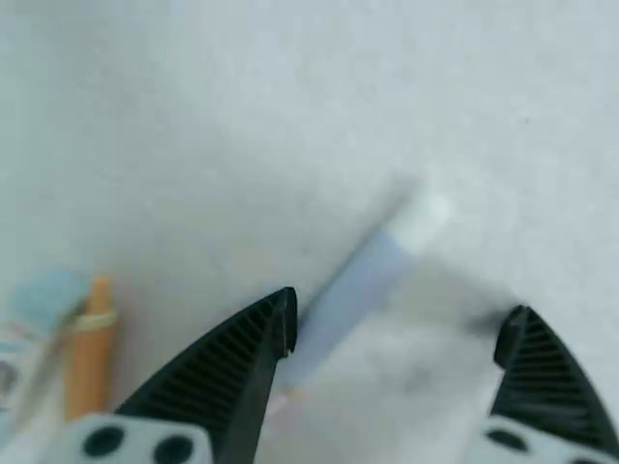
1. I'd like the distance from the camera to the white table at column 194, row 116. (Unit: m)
Maybe 0.129 m.
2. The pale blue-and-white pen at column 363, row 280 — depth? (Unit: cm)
Estimated at 13.7 cm.
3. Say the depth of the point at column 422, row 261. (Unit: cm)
13.5 cm.
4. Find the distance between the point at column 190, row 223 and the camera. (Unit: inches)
Around 5.5 in.
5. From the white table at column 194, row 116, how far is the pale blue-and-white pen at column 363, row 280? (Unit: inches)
~2.8 in
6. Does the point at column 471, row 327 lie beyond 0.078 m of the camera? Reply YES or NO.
YES.
